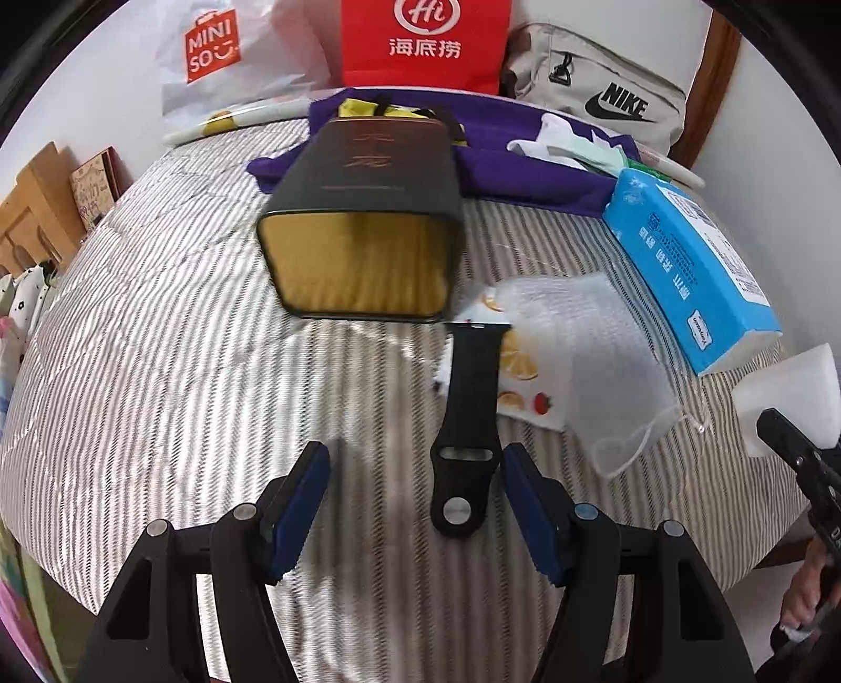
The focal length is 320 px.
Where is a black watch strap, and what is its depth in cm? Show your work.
Location: (465, 421)
Edge pixels: (440, 428), (498, 432)
Apparent span = √((498 − 440)² + (432 − 428)²) = 58 px
Physical span ≈ 2.3 cm
Depth = focal length × physical span / apparent span = 320 × 2.3 / 58 = 12.7 cm
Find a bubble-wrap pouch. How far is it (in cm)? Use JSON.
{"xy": [594, 368], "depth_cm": 14.9}
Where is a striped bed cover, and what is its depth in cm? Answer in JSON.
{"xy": [158, 368], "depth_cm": 13.3}
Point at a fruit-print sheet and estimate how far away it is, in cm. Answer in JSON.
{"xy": [518, 379], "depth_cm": 14.2}
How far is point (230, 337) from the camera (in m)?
0.144
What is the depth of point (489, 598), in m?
0.097
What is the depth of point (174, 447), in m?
0.115
